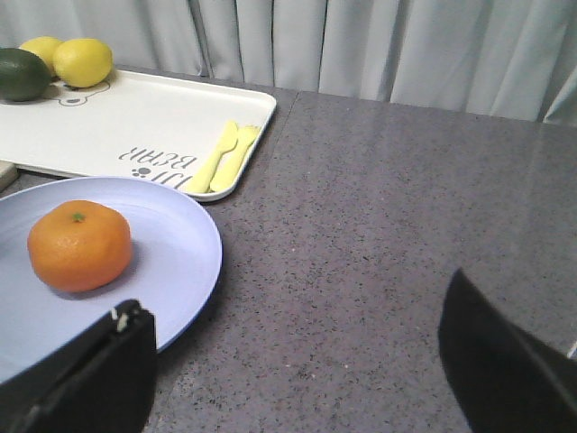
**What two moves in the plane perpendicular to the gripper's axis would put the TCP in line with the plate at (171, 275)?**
The alignment correction needed for the plate at (171, 275) in the gripper frame is 10.0 centimeters to the left and 11.4 centimeters down.

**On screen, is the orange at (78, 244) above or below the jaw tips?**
The orange at (78, 244) appears above the jaw tips in the photo.

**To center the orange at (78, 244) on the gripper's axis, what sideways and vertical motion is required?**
Shift 15.3 centimeters to the left and 6.8 centimeters down.

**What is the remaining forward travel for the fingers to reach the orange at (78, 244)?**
The orange at (78, 244) is 19.3 centimeters ahead.

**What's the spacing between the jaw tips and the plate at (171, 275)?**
27.6 centimeters.

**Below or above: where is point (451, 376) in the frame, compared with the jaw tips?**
In the frame, point (451, 376) is below the jaw tips.

